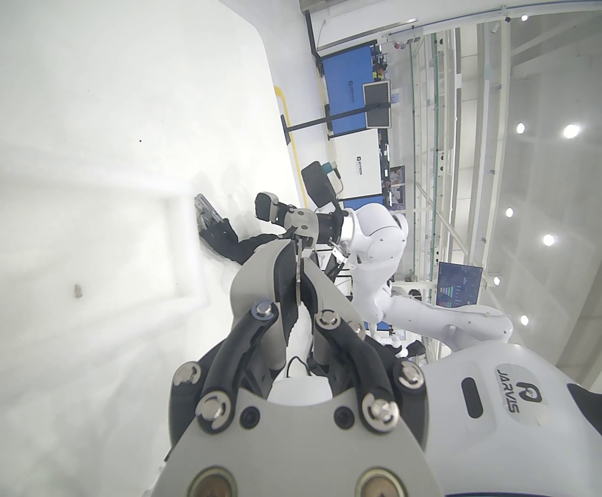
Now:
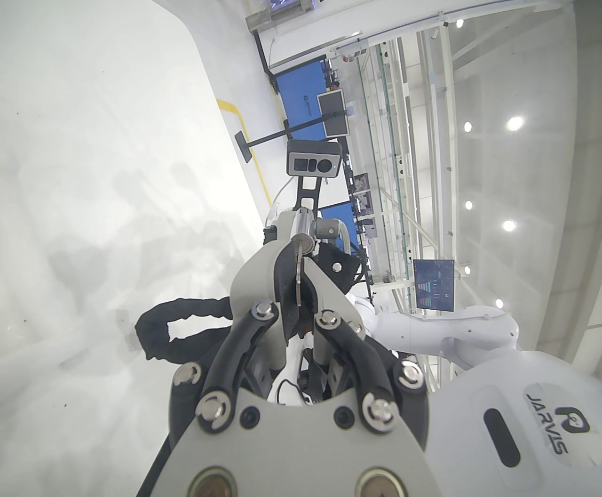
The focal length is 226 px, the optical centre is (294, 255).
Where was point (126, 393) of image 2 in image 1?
[209, 318]
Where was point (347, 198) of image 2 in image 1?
[379, 191]
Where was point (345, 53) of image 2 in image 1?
[397, 40]
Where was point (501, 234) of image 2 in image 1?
[538, 248]
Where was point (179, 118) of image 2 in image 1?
[250, 119]
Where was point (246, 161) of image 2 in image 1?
[286, 144]
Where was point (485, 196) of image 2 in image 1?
[528, 204]
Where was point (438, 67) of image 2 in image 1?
[495, 63]
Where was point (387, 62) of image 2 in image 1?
[441, 50]
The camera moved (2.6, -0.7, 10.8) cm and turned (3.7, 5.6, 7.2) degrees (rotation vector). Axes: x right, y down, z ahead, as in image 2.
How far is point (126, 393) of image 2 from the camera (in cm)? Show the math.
In image 1: (209, 318)
Lens distortion: too large to triangulate
Depth by eye ≈ 23.2 cm
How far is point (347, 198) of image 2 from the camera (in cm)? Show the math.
In image 1: (379, 191)
Lens distortion: small
Without the rotation = (379, 191) rotated by (-3.7, -5.6, -7.2) degrees = (346, 200)
Disparity in y = 200 - 198 = 2 px, too small to triangulate
Depth by eye ≈ 424.0 cm
